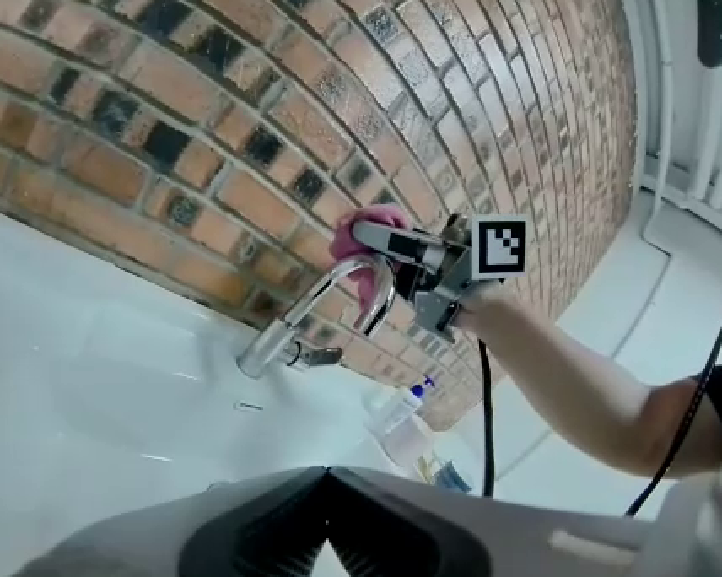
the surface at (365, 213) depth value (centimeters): 30
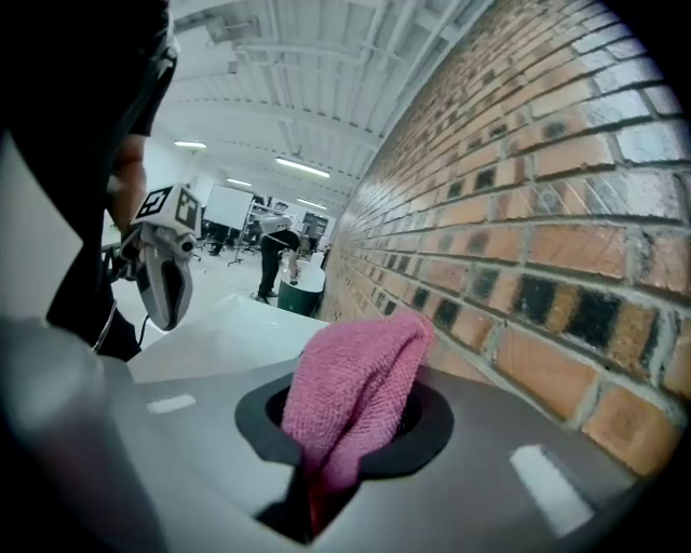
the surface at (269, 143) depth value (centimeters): 263
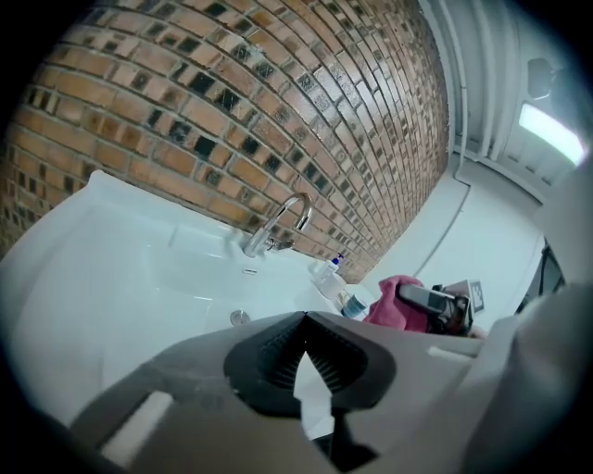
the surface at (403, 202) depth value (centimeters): 89
